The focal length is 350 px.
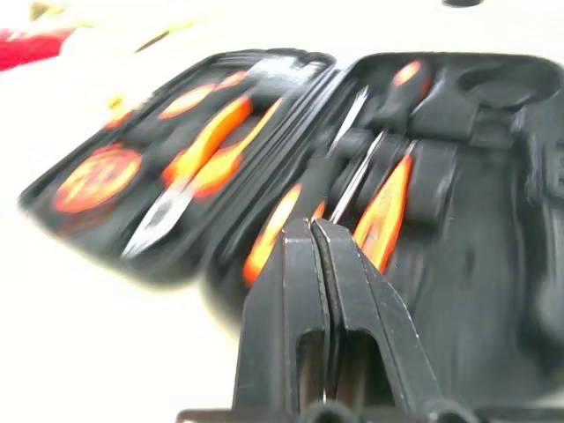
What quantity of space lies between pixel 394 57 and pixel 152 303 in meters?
0.235

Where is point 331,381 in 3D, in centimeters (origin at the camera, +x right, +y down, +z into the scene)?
(0.9, 3.1, 6.4)

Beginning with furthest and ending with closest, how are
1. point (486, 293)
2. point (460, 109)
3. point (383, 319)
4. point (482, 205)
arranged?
point (460, 109) → point (482, 205) → point (486, 293) → point (383, 319)

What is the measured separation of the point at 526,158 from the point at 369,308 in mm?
163

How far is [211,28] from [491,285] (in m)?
0.448

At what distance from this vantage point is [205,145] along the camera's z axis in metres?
0.216

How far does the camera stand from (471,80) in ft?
0.765

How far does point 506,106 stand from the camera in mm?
213

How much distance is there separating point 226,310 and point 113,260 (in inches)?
2.53

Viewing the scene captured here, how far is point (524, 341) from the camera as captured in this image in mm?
122

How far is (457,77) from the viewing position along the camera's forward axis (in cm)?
23.5

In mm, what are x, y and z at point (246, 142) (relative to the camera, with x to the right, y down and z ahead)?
(-22, -43, 211)

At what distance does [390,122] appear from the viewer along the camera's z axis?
20.9 cm

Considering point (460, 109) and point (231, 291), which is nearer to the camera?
point (231, 291)

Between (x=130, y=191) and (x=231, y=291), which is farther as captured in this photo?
(x=130, y=191)

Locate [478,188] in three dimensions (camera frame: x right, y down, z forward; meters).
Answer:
(0.103, -0.013, 0.180)

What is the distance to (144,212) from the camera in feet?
0.601

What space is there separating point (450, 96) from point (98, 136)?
0.246 meters

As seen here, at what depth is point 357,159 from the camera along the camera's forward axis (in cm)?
19.2

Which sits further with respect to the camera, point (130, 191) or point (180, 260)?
point (130, 191)

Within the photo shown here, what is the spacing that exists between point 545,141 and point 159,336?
207 millimetres

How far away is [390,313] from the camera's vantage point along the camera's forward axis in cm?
6.3

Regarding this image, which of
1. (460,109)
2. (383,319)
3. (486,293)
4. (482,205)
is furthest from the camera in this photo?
(460,109)
